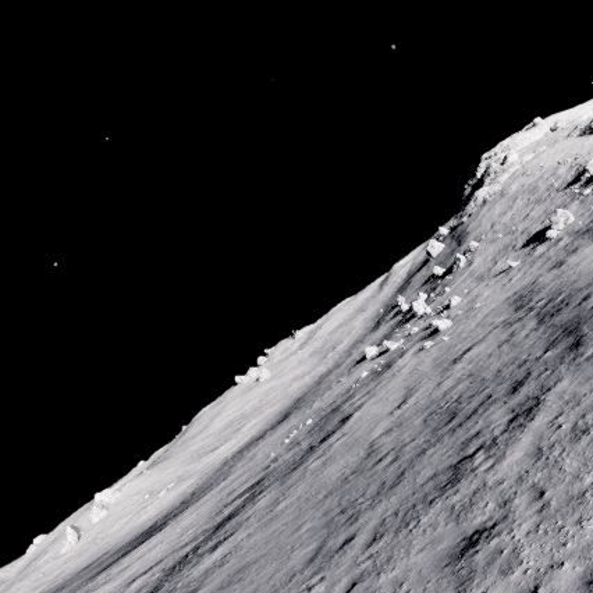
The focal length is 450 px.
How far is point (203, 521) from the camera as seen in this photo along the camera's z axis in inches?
1029

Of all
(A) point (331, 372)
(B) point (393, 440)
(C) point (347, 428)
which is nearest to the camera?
(B) point (393, 440)

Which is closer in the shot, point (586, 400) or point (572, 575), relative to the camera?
point (572, 575)

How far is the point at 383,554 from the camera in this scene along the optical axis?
9.62 m

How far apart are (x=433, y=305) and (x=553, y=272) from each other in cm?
2319

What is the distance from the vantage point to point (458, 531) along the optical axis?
8586 millimetres

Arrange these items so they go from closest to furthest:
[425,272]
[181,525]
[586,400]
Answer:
1. [586,400]
2. [181,525]
3. [425,272]

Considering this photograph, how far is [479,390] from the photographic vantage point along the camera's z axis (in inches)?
588

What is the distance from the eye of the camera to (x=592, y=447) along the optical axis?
8.15 meters

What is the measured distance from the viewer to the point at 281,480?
73.0 ft

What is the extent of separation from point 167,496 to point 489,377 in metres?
54.0

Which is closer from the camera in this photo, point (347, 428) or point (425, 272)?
point (347, 428)

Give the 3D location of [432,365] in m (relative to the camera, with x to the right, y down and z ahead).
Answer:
(6.99, 3.49, 23.46)

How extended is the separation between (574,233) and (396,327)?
26685 mm

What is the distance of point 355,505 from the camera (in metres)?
13.0

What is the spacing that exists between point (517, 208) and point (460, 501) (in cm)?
5749

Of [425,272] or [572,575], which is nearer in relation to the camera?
[572,575]

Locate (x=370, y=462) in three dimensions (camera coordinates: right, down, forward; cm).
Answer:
(252, 560, 1563)

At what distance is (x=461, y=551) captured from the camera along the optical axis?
7979 millimetres

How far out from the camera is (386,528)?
34.8 feet

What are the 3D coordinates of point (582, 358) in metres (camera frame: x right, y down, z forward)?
(7.41, 1.57, 11.83)

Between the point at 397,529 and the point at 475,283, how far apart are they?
113ft

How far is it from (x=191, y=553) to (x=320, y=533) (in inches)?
429
